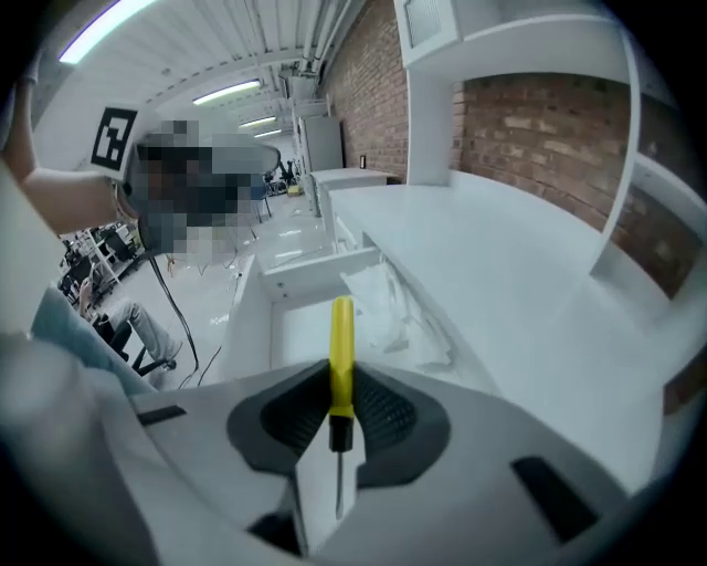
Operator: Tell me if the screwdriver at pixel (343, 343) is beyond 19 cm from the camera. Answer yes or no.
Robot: No.
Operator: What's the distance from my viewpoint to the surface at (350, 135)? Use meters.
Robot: 1.757 m.
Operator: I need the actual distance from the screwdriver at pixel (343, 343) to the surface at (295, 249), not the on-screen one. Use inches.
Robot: 79.2 in.
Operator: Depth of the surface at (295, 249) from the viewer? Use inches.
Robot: 77.7 in.
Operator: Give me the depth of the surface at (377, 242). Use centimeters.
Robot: 28.5 cm.
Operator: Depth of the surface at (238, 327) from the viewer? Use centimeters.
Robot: 18.6 cm.
